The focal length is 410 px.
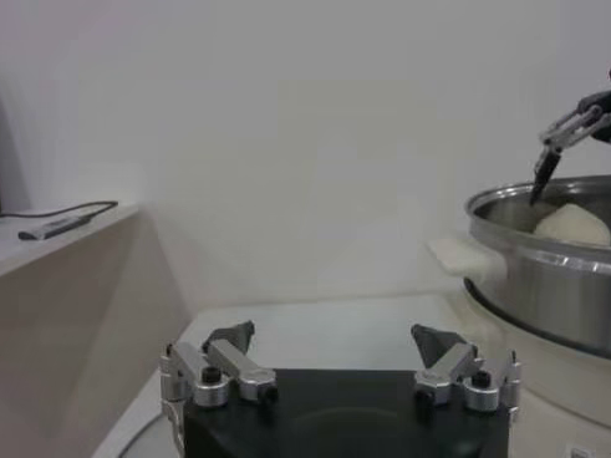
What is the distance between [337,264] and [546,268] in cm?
45.5

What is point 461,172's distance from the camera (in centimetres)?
65.6

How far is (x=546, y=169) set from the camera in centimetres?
41.0

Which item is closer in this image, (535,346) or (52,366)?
(535,346)

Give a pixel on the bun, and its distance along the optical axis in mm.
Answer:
(573, 223), 411 mm

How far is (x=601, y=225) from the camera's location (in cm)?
41.6

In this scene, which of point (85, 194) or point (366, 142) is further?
point (85, 194)

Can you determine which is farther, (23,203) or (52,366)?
(52,366)

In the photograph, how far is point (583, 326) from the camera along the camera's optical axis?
262 millimetres

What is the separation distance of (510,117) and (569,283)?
446 mm

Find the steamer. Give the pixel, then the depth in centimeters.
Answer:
(591, 293), 25.3 centimeters

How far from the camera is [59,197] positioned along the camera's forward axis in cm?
73.3

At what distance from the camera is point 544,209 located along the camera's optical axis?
1.482 feet

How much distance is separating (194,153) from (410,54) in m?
0.379

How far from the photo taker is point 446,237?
0.378 meters

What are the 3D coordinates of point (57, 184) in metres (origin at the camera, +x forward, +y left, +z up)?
(0.729, 0.434, 0.077)

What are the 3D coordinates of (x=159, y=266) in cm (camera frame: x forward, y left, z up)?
(75.1, 26.4, -6.9)

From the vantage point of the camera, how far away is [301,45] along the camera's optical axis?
63.3 centimetres

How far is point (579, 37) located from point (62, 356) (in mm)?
1068
